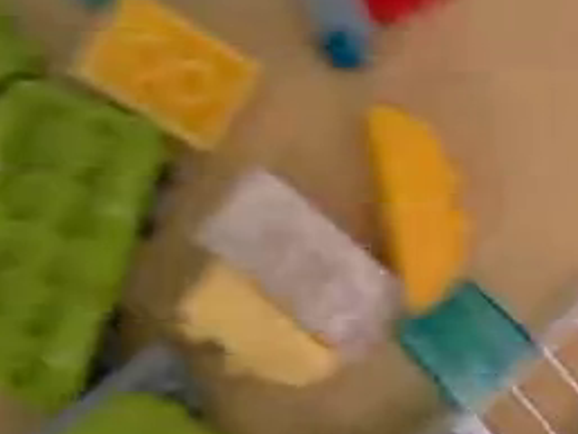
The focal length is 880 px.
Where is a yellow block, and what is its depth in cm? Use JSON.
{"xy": [149, 57], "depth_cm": 27.4}
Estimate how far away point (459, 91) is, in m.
0.308
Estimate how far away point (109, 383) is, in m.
0.265
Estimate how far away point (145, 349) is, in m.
0.270
